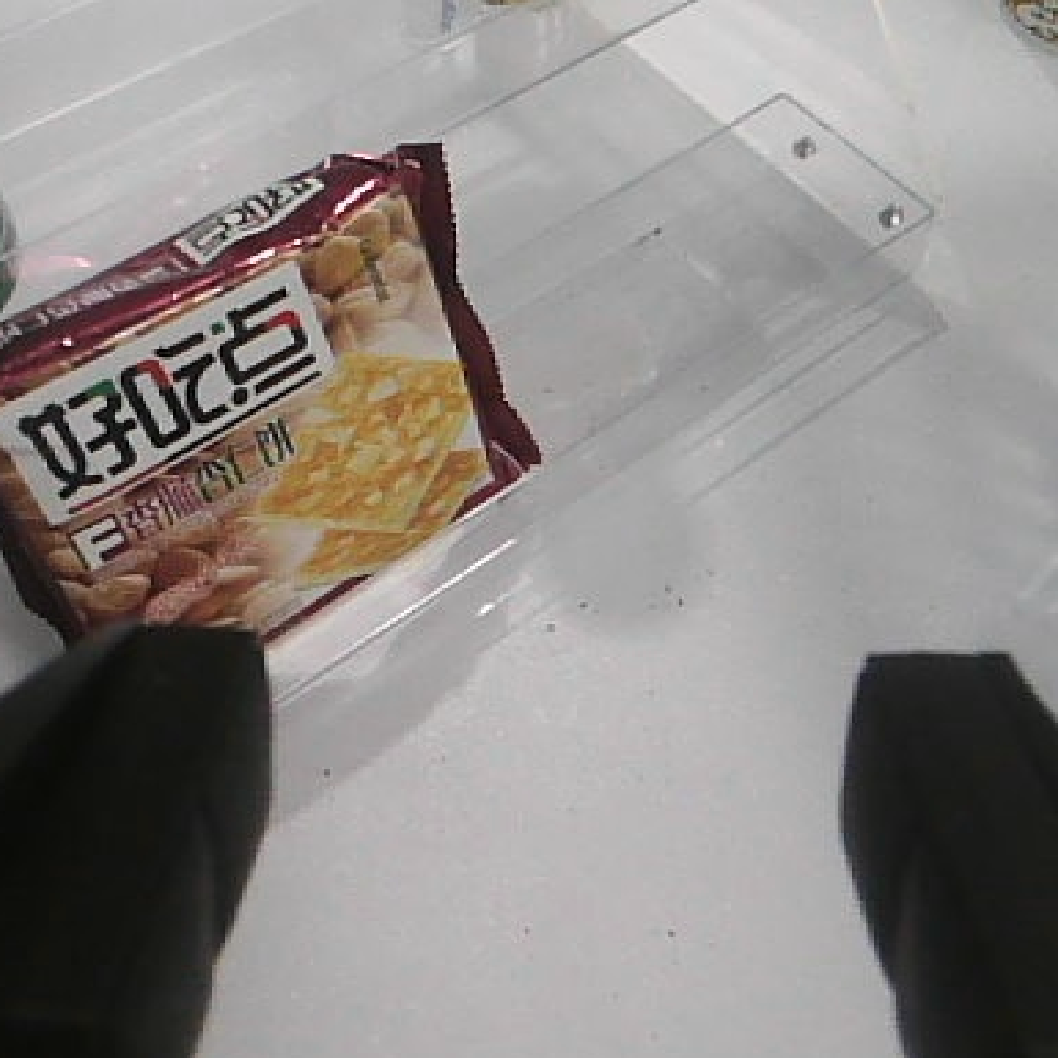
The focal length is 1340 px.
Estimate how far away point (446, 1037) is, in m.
0.34
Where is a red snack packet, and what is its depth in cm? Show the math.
Position in the image: (232, 424)
Endpoints: (0, 548), (471, 305)
Span in the image = √((471 − 0)² + (548 − 305)²) = 530 px
Actual span ≈ 13.8 cm
Distance = focal length × actual span ÷ span in the image = 1340 × 13.8 ÷ 530 = 34.9 cm
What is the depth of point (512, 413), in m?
0.41
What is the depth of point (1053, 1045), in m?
0.07
